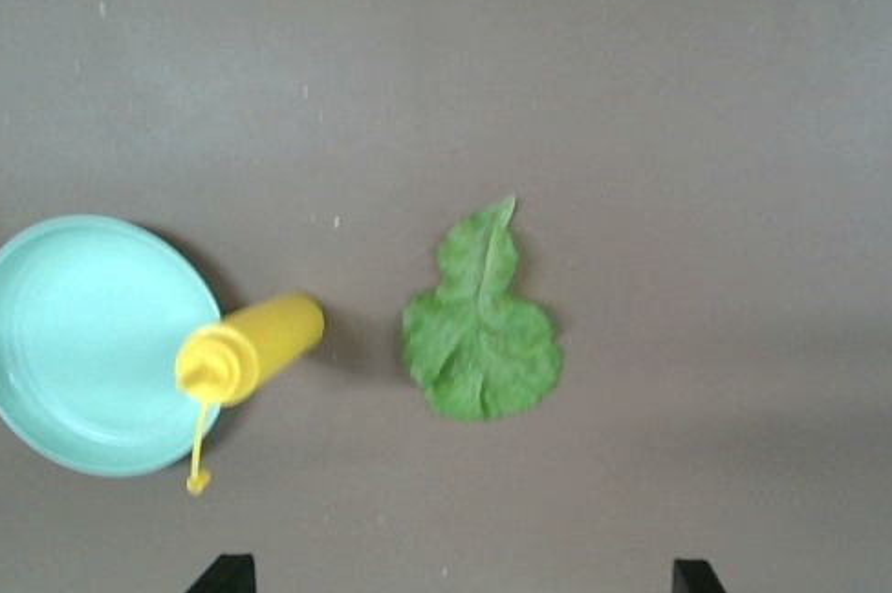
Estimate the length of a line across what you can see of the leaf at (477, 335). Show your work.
Physical size ~ 14.1 cm
Endpoints: (446, 237), (502, 414)
Size in pixels = sqrt((502 - 446)**2 + (414 - 237)**2) = 186 px
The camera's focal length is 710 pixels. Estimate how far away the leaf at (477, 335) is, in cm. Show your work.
Distance from the camera = focal length * physical size / size in pixels = 710 * 14.1 / 186 = 53.8 cm
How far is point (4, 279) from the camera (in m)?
0.530
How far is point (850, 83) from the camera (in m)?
0.495
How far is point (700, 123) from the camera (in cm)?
50.4
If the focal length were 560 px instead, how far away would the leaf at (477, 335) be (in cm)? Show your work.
Distance from the camera = focal length * physical size / size in pixels = 560 * 14.1 / 186 = 42.5 cm
